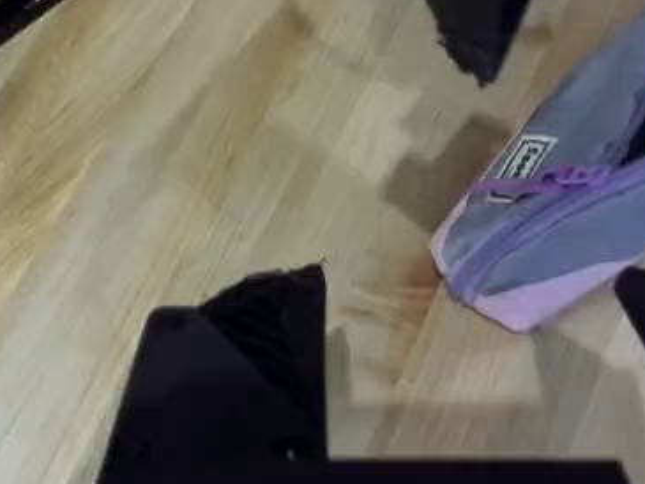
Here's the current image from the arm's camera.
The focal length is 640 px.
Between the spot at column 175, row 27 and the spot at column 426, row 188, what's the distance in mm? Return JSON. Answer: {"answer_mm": 204}
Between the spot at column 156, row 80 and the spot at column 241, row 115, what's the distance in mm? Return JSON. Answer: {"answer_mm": 65}
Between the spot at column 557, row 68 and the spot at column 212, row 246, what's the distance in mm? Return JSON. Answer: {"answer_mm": 232}
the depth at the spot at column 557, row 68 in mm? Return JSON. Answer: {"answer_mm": 384}
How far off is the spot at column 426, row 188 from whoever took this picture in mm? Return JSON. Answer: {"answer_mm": 372}
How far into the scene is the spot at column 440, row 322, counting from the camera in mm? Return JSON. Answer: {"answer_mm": 347}
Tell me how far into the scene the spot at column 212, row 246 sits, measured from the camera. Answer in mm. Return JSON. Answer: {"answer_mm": 379}
